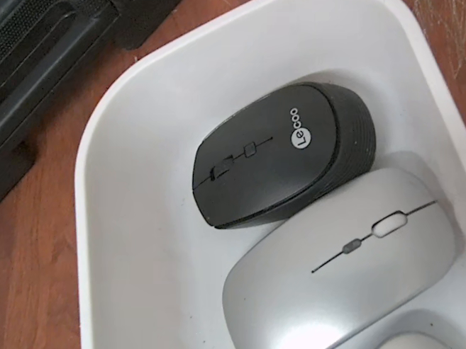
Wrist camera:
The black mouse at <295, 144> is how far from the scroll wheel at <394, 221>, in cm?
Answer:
5.7 cm
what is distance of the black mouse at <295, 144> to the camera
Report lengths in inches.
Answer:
8.9 in
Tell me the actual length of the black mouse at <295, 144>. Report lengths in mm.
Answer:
97 mm
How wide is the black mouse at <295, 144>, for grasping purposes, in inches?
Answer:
2.3 in
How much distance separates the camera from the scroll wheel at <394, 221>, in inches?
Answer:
8.1 in
